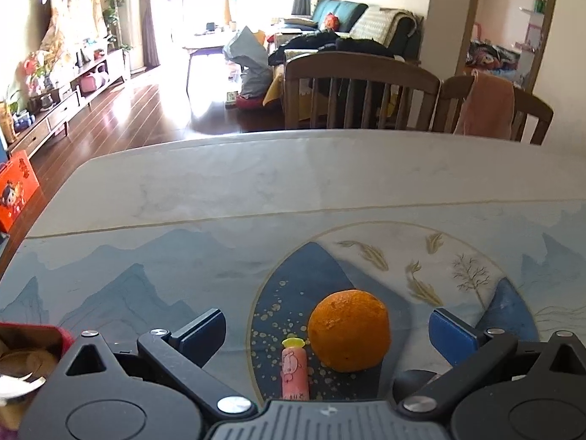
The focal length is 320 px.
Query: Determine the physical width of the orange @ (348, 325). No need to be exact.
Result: 5 centimeters
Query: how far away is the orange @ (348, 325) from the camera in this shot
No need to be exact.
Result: 18 centimeters
